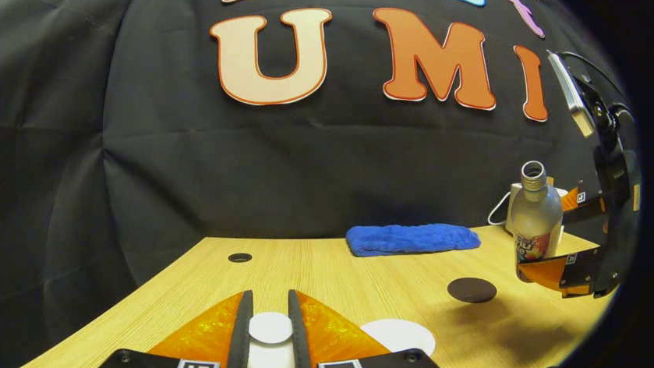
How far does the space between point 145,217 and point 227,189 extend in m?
0.258

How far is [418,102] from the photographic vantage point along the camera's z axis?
604 mm

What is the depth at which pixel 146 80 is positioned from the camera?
1.655 ft

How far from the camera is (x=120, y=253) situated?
0.492 metres

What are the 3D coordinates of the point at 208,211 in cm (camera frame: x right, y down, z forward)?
(-32.4, 8.8, 62.9)

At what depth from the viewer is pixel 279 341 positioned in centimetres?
9.1

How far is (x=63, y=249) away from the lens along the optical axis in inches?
11.56

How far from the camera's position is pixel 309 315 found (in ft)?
0.373

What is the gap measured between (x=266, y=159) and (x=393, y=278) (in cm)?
44.2

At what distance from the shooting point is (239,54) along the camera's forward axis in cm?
55.5

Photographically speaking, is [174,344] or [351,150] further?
[351,150]

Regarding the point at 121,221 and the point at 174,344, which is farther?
the point at 121,221

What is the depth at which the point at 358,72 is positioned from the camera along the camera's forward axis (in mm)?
586

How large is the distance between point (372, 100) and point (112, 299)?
0.927 m

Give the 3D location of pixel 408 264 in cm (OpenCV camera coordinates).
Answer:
(19.0, 19.6, 50.9)

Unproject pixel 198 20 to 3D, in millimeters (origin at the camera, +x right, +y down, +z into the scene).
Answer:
(-332, -556, 510)

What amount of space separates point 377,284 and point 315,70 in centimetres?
57.3

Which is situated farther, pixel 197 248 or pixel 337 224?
pixel 337 224

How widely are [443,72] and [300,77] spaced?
39.6 cm

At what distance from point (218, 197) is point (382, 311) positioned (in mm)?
515

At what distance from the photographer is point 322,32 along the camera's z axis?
1.824ft
